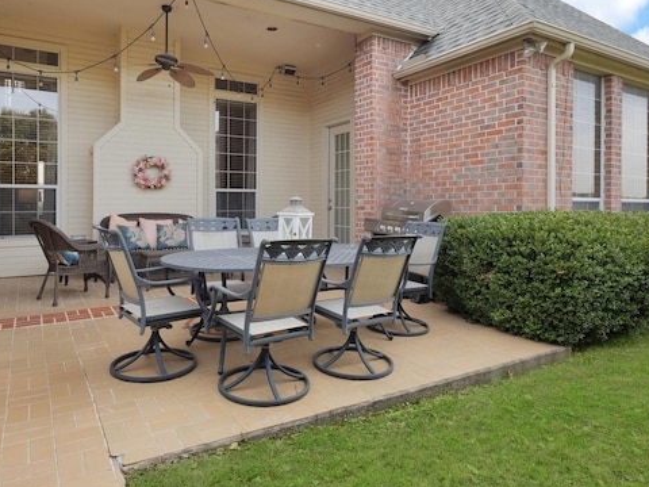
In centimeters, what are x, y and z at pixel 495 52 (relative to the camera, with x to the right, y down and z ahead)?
(204, -230, 525)

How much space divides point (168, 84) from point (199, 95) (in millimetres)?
815

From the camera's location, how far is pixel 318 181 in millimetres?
8940

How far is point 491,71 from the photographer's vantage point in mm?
5360

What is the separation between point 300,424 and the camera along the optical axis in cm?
250

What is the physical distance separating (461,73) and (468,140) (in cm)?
88

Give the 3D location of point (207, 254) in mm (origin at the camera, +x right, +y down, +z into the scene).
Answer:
(-975, 89, 3617)

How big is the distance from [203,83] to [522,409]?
716 centimetres

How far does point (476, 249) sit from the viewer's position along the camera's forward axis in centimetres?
434

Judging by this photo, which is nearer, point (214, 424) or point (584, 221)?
point (214, 424)

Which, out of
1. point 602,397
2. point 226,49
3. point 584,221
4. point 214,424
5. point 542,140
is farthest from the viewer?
point 226,49

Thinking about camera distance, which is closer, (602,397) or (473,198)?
(602,397)

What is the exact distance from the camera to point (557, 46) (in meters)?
5.14

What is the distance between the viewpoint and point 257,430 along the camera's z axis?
7.81 feet

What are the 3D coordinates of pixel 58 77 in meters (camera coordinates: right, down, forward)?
(-4.10, -2.56, 6.38)

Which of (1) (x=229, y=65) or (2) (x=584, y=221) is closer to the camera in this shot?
(2) (x=584, y=221)

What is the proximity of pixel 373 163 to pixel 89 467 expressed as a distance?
16.4 feet

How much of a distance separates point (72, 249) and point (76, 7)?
3492 millimetres

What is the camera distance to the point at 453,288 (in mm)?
4688

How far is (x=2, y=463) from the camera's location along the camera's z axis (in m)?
2.03

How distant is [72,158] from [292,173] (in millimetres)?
4057

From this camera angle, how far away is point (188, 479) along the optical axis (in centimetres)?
201

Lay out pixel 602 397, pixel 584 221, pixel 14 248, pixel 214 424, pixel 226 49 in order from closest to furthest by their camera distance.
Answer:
pixel 214 424 < pixel 602 397 < pixel 584 221 < pixel 14 248 < pixel 226 49
